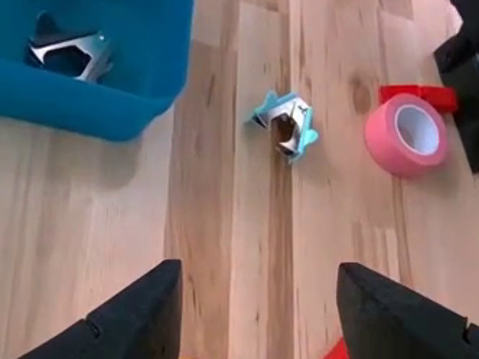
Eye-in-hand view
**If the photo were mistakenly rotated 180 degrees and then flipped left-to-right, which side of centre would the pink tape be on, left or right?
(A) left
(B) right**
B

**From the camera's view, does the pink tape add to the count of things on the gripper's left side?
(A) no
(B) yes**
A

